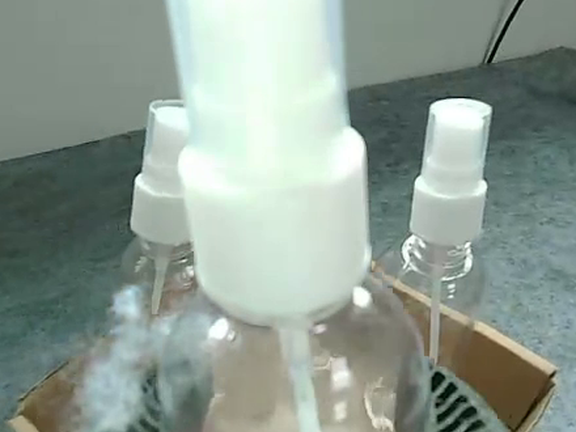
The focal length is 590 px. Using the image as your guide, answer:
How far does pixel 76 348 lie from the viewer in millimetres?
289

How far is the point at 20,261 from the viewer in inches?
13.02

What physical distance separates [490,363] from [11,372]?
0.725 ft

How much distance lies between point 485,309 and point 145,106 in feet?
0.85

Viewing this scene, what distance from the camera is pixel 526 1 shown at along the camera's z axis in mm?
475

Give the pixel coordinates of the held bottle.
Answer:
[269, 238]

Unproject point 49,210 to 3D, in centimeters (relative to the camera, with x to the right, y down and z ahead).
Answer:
(-14.6, -0.3, 36.1)

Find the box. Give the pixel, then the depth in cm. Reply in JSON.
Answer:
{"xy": [504, 363], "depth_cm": 24.5}

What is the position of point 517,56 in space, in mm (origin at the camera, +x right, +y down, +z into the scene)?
(192, -132, 506)

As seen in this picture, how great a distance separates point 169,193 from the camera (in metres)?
0.18

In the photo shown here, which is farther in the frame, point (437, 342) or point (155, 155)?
point (437, 342)

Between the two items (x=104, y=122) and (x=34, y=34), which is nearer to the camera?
(x=34, y=34)

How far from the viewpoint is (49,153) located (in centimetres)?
40.1

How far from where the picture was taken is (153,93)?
1.348 feet

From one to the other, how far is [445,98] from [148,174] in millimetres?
325

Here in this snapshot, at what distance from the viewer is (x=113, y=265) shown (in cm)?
32.9

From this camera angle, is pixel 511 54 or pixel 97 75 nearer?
pixel 97 75

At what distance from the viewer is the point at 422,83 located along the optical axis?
0.47 metres

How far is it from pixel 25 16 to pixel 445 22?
0.30 m
